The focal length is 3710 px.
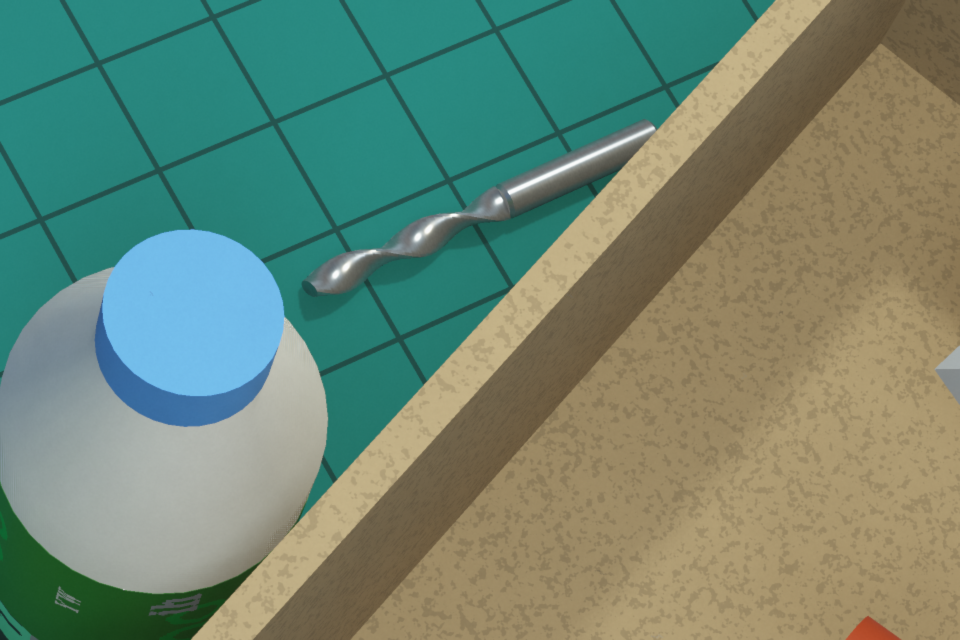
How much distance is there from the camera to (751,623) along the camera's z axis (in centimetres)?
75.3

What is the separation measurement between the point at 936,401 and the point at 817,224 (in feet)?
0.15

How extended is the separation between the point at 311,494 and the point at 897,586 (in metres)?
0.12

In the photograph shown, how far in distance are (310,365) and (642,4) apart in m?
0.19

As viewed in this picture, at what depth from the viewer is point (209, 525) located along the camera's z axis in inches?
24.89

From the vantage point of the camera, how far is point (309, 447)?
64.4cm

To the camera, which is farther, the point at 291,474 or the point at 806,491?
the point at 806,491

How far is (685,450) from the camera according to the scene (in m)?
0.77

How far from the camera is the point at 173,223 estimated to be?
0.77 metres

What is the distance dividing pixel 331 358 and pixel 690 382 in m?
0.07

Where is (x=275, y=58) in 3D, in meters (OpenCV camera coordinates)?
(-0.043, -0.056, 0.789)

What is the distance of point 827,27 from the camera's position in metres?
0.70

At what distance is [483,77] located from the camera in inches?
31.38

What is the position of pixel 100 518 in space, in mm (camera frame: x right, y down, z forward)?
(-64, 34, 630)

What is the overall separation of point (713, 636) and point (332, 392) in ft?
0.30

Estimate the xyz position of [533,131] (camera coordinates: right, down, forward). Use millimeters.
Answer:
(11, -40, 794)

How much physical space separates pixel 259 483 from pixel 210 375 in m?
0.04

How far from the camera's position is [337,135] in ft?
2.57

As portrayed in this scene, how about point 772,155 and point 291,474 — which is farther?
point 772,155

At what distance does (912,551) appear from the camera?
2.516 ft
